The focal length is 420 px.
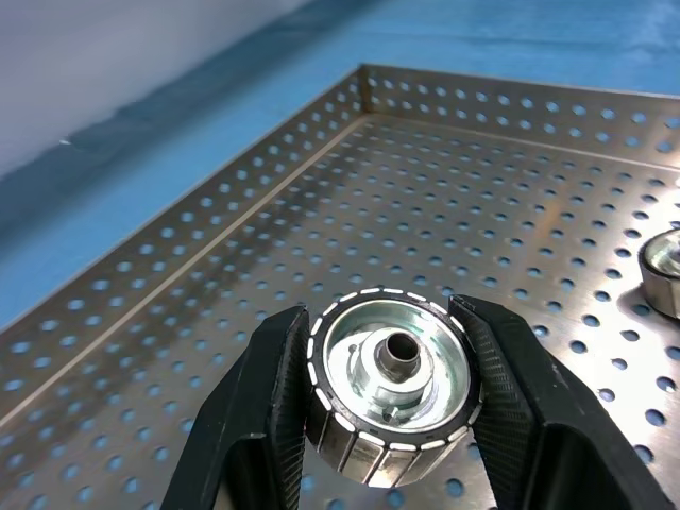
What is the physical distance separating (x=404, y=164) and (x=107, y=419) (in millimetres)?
232

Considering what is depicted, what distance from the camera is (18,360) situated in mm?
212

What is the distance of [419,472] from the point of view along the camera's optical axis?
0.085m

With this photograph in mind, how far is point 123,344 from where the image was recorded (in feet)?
0.761

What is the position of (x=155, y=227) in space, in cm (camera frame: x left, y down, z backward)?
(10.7, -1.8, -24.5)

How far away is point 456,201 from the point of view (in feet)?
0.842

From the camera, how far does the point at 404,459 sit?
7.9 cm

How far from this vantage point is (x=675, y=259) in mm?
172

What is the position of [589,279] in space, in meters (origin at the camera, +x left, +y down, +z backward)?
(-0.120, 0.010, -0.199)

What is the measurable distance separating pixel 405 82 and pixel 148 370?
264mm

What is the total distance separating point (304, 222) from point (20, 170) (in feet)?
1.162

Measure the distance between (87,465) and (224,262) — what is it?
0.124 m

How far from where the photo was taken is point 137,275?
24.5 cm

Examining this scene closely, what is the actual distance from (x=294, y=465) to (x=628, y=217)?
0.224 meters

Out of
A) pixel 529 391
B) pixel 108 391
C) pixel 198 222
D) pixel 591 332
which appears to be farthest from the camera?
pixel 198 222

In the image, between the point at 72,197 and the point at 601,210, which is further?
the point at 72,197

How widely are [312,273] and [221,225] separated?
7.9 centimetres

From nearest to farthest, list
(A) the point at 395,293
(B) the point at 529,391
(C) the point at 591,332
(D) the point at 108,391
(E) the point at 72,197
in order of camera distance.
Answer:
(B) the point at 529,391 → (A) the point at 395,293 → (C) the point at 591,332 → (D) the point at 108,391 → (E) the point at 72,197

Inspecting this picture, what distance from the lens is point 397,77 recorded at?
31.8cm

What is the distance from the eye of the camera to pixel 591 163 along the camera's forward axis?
0.255 meters

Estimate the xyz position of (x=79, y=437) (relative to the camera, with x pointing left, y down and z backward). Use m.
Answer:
(0.124, 0.085, -0.198)

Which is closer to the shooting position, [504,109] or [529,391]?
[529,391]
